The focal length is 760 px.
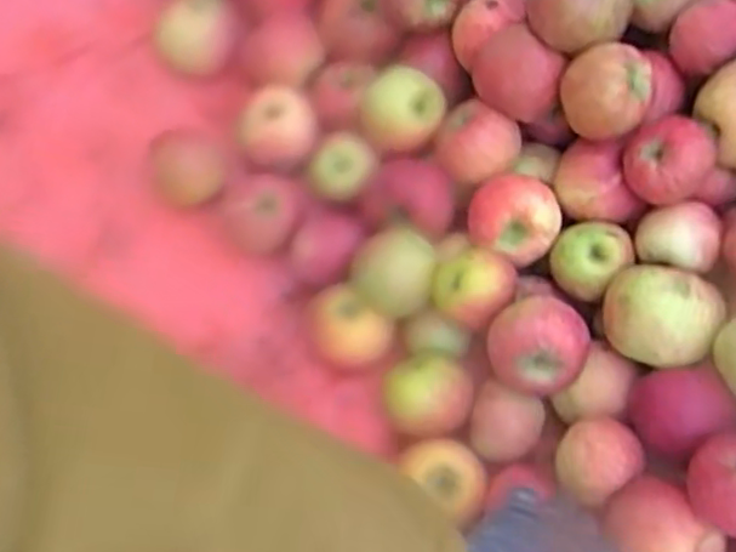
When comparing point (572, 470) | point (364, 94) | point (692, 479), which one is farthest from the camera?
point (364, 94)

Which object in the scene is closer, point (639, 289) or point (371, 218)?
point (639, 289)

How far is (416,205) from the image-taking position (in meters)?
0.677

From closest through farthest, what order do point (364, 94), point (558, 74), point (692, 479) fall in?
point (692, 479)
point (558, 74)
point (364, 94)

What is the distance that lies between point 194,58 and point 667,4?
1.397 feet

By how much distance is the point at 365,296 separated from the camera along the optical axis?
0.655 m

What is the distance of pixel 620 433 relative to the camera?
0.557m

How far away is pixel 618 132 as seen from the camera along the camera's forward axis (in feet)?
1.979

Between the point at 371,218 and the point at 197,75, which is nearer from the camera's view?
the point at 371,218

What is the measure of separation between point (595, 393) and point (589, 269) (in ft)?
0.321

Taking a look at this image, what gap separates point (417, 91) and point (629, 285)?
0.256 m

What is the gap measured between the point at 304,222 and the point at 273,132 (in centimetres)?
9.0

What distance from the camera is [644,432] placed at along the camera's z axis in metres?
0.552

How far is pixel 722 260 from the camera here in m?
0.594

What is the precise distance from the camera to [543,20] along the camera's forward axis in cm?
62.3

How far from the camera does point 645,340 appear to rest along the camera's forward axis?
1.830 ft

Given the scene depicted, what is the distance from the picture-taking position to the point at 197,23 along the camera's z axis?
732mm

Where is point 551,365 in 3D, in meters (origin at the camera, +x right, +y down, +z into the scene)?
(0.138, 0.068, 0.579)

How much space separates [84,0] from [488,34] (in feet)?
1.291

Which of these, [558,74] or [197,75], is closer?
[558,74]

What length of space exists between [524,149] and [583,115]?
9.4 centimetres

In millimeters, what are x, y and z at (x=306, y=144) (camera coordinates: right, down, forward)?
(-59, -124, 727)

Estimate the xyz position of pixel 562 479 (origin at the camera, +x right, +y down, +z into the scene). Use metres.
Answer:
(0.145, 0.152, 0.570)
